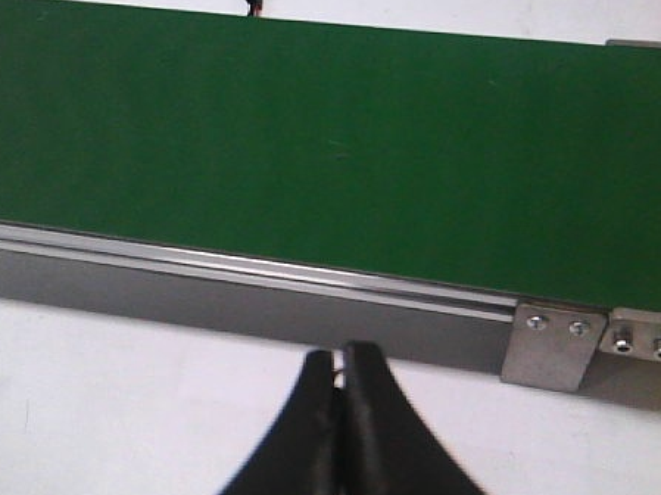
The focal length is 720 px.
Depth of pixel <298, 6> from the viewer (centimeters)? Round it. 50
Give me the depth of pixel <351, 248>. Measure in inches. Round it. 12
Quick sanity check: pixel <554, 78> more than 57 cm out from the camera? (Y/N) N
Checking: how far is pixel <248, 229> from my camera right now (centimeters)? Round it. 31
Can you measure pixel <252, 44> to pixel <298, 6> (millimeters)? 141
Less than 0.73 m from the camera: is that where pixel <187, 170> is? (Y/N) Y
